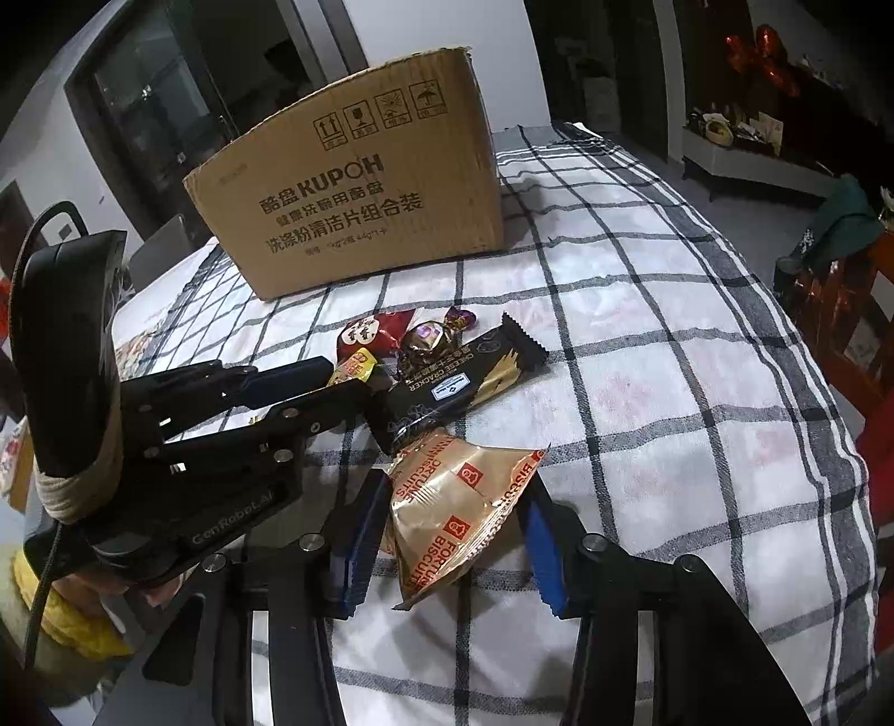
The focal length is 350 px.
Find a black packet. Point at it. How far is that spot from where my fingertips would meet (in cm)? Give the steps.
Where the fingertips would meet: at (455, 479), depth ≈ 12.9 cm
Black packet: at (467, 376), depth ≈ 16.8 cm
Ahead = object depth - fingertip depth = 16.8 - 12.9 = 3.9 cm
Right of the fingertips ≈ 0.6 cm
Down from the fingertips ≈ -4.1 cm
Total distance = √(ahead² + right² + down²) = √(3.9² + 0.6² + (-4.1)²) = 5.7 cm
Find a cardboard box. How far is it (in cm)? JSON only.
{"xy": [377, 172], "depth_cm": 18.8}
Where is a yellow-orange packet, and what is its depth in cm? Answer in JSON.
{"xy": [457, 490], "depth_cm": 9.9}
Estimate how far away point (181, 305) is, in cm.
40.9
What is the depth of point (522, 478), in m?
0.098
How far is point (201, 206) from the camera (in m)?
0.198
